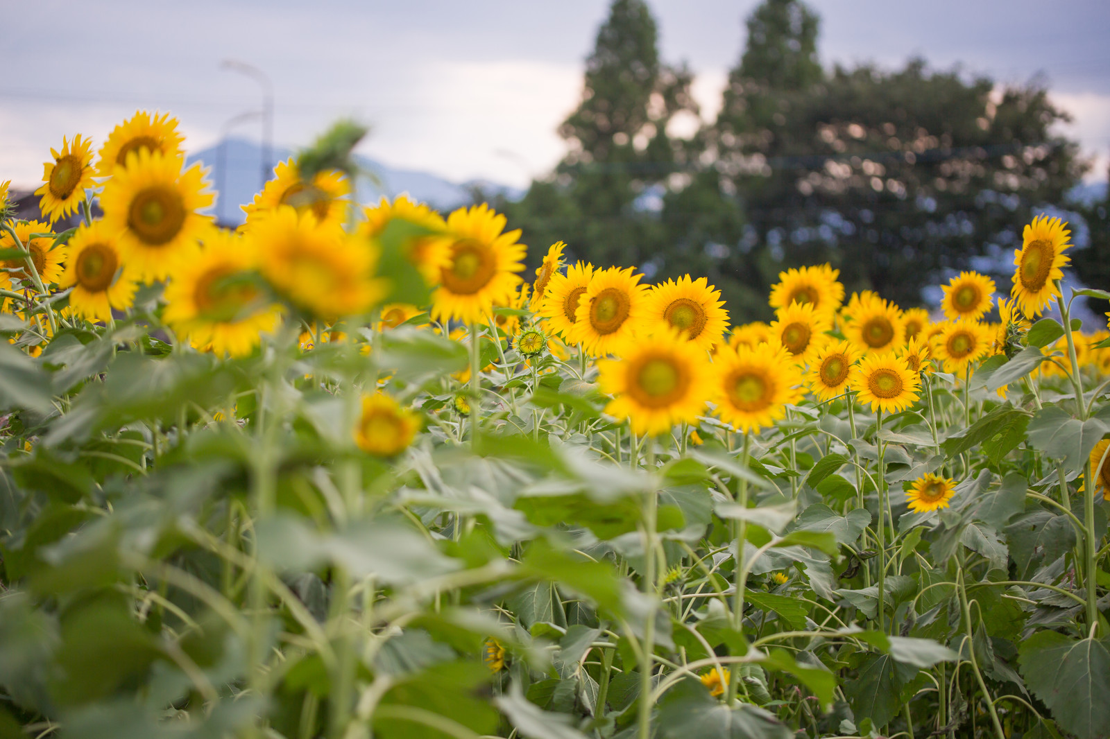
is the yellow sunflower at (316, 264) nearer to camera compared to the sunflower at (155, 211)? yes
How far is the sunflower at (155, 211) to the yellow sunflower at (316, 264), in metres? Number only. 0.43
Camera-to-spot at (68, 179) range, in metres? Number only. 1.84
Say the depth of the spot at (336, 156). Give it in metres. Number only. 1.18
